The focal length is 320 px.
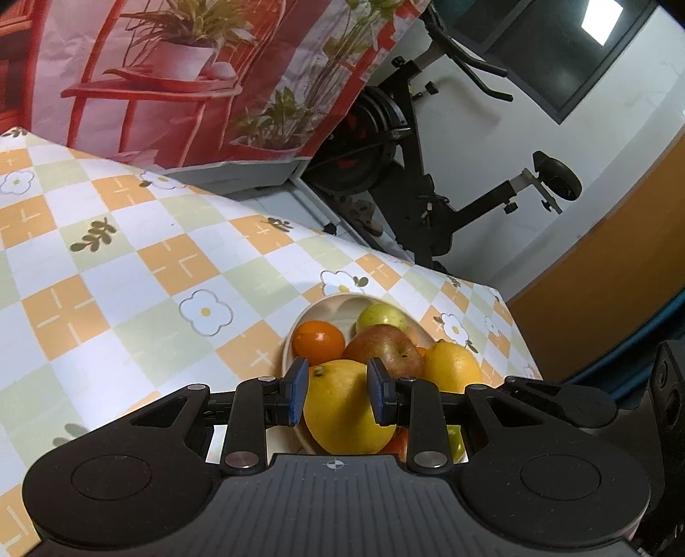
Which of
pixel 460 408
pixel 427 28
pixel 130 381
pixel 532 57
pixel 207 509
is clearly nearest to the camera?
pixel 207 509

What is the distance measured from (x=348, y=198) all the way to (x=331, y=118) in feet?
1.329

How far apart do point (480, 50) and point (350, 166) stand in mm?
925

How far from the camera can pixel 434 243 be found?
1196mm

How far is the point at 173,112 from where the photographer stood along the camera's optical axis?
576 mm

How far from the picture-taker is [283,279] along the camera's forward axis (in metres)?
0.305

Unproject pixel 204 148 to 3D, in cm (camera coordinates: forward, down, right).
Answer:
(75.4, -38.9, -36.7)

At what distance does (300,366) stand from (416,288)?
0.330m

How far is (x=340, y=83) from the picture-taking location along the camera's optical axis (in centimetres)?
90.9

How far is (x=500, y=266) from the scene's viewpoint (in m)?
1.346

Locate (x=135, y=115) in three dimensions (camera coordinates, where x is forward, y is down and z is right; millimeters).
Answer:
(502, -376, -433)

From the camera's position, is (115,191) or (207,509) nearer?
(207,509)

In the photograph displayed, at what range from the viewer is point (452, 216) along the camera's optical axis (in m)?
1.111

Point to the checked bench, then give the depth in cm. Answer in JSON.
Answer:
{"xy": [128, 274], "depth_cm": 21.1}

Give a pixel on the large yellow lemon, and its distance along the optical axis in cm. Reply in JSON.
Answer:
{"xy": [347, 407], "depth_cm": 15.2}

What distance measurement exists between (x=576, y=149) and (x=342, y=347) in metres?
1.392

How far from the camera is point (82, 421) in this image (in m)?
0.133

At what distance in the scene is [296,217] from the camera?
1.254m

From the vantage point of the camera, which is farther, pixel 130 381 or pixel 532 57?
pixel 532 57
